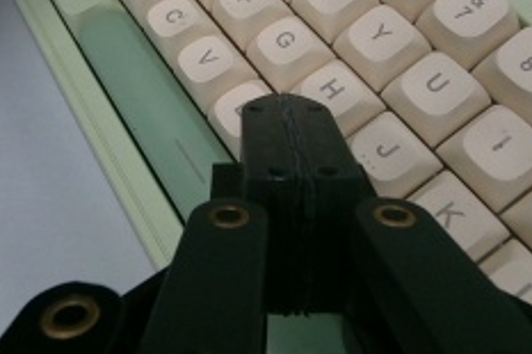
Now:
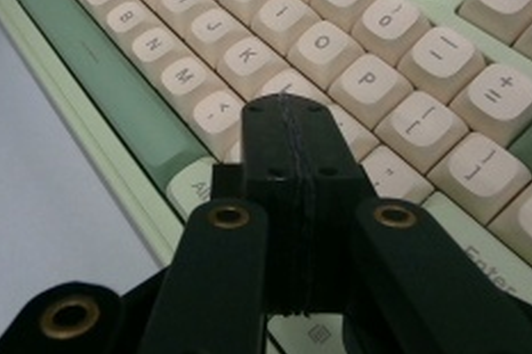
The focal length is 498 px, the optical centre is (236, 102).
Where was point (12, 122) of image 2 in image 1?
[61, 213]
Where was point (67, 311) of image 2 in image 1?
on the gripper
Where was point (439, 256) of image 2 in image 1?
on the gripper
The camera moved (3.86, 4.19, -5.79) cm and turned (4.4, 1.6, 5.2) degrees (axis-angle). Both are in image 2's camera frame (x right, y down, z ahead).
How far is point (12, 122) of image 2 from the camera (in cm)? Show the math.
Same point in image 1: (61, 213)
Lens distortion: small
Without the rotation = (61, 213) rotated by (-4.4, -1.6, -5.2) degrees = (54, 272)
Parallax in y = 272 - 122 = 150 px
Pixels from centre = 272 - 102 = 170 px
Depth = (focal length * move down - pixels from centre * move ahead) / parallax = (498 * 4.19 - 170 * (-5.79)) / 150 = (2086.62 - (-984.3)) / 150 = 3070.92 / 150 = 20.5 cm
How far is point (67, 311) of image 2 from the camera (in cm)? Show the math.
Same point in image 1: it moves with the camera, so can't triangulate
Depth: about 5.4 cm
